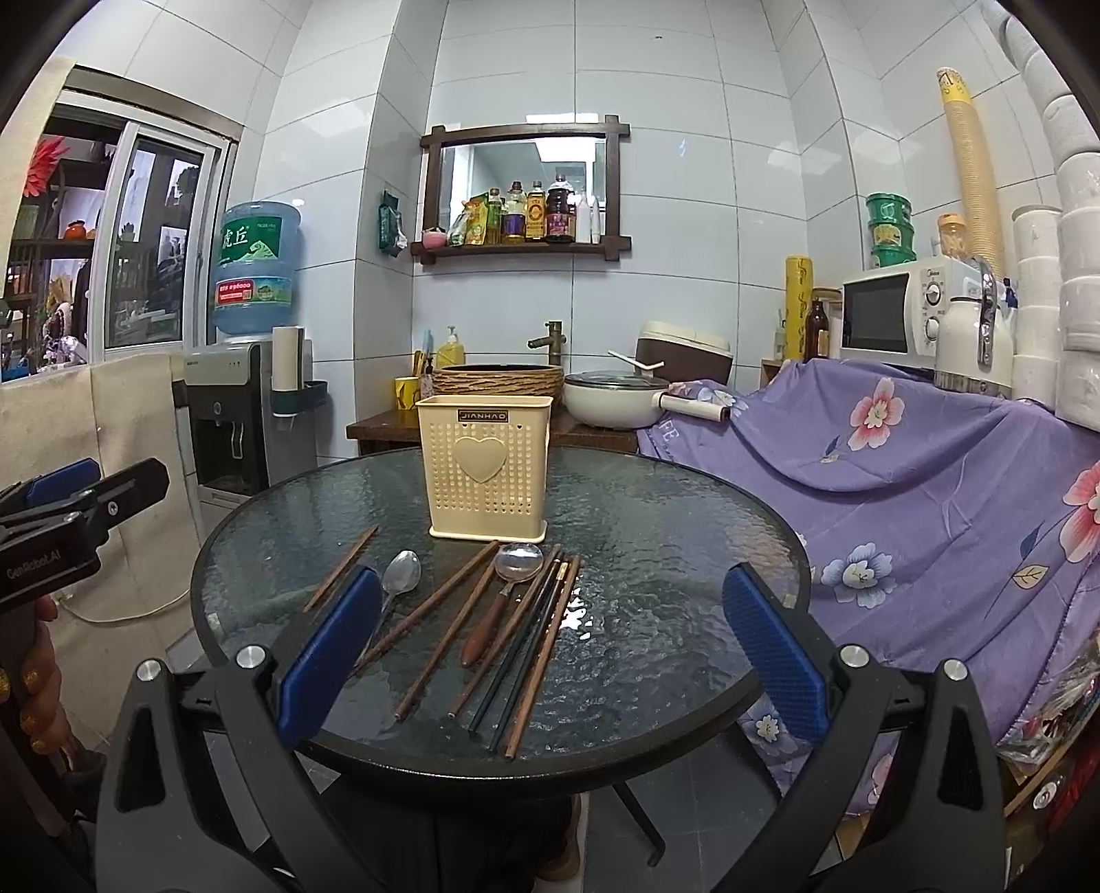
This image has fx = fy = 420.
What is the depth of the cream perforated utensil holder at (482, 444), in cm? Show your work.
Real size: about 13.5 cm
Edges: (424, 465), (545, 469)
Size in pixels = sqrt((545 - 424)^2 + (469 - 465)^2) = 121 px
Distance = focal length * real size / size in pixels = 420 * 13.5 / 121 = 46.9 cm
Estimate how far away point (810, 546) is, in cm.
65.3
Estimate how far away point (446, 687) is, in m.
0.246
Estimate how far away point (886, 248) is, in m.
0.760
